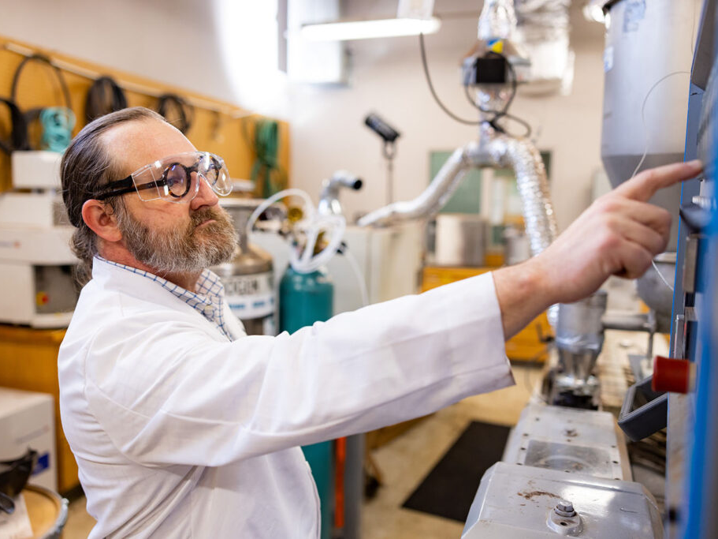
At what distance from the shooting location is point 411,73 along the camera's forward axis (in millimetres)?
5469

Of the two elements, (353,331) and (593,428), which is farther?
(593,428)

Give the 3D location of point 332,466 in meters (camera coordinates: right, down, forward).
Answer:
(-0.10, 0.76, 2.21)

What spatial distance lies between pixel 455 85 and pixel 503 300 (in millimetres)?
5055

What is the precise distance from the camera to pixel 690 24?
3.16 ft

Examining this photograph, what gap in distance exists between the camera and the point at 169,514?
83cm

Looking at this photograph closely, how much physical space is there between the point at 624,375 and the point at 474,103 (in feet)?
3.28

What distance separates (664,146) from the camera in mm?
1003

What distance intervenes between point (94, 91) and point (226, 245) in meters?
2.80

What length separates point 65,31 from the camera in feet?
10.7

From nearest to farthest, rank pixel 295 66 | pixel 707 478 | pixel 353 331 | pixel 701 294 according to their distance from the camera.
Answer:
pixel 707 478, pixel 701 294, pixel 353 331, pixel 295 66

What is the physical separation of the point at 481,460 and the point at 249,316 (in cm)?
167

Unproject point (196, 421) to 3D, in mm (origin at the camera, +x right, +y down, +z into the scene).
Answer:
(-190, 178, 668)

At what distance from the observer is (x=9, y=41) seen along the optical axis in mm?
2838

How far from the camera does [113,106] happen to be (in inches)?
135

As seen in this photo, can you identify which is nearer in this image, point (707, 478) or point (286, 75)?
point (707, 478)

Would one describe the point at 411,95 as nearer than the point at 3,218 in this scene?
No

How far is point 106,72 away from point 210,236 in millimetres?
3028

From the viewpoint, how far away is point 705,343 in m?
0.39

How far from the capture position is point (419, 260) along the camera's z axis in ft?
11.1

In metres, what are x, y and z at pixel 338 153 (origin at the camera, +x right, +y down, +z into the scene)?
(-0.21, -1.16, 5.76)

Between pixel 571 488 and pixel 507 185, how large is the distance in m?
4.64

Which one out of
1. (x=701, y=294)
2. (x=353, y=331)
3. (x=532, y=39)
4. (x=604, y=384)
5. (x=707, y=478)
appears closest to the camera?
(x=707, y=478)
